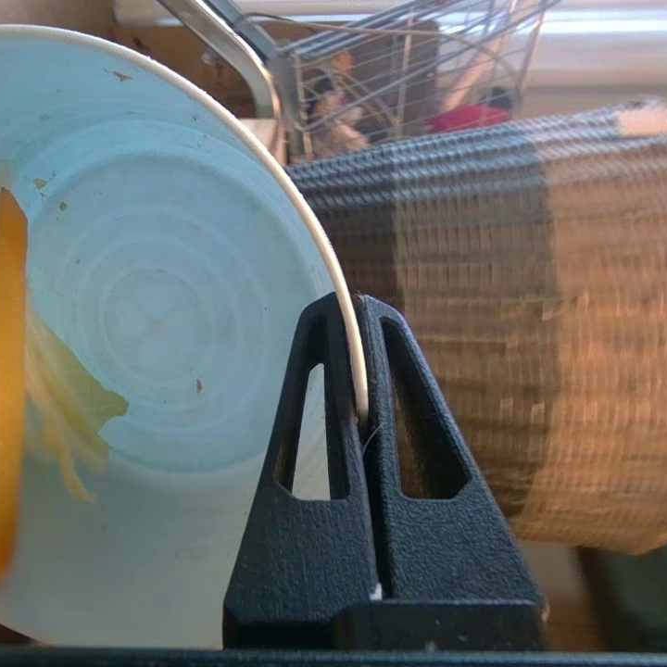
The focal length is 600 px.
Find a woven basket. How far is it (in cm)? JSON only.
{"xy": [542, 314], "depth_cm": 47.1}
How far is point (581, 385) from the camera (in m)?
0.469
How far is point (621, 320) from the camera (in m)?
0.464
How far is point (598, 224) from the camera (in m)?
0.471
